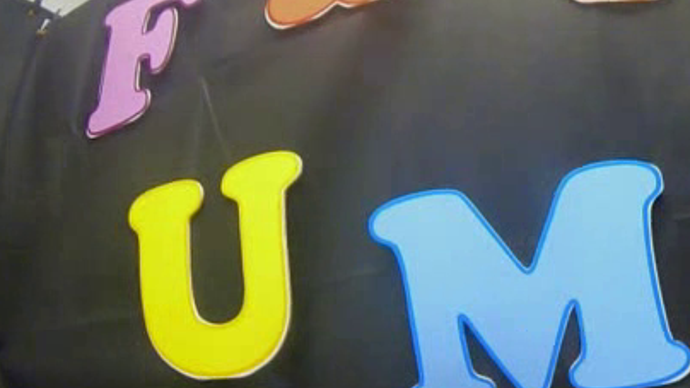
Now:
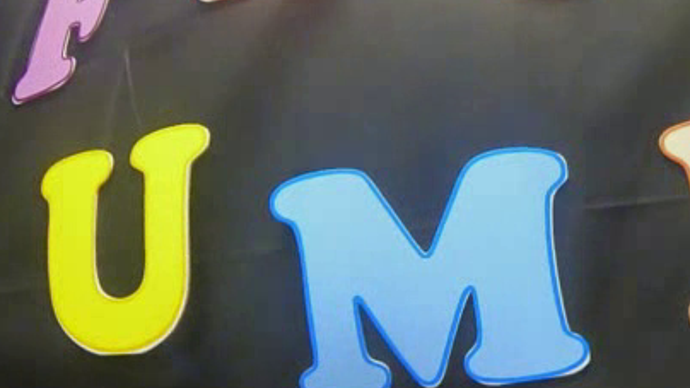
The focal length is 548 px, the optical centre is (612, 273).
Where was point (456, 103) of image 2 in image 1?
[547, 119]
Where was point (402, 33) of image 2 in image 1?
[484, 52]
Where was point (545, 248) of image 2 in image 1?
[646, 259]
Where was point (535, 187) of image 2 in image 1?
[632, 198]
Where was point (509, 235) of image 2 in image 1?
[610, 247]
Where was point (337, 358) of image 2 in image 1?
[442, 374]
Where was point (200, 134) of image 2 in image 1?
[291, 161]
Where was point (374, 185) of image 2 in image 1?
[472, 204]
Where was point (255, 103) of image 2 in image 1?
[341, 128]
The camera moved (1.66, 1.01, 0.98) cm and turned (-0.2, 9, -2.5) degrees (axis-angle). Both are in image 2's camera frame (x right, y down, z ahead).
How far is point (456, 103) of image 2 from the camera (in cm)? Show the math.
Match in image 1: (547, 119)
Lens distortion: too large to triangulate
Estimated depth ≈ 58.5 cm
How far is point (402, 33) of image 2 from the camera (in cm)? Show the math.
Match in image 1: (484, 52)
Lens distortion: too large to triangulate
Estimated depth ≈ 57.3 cm
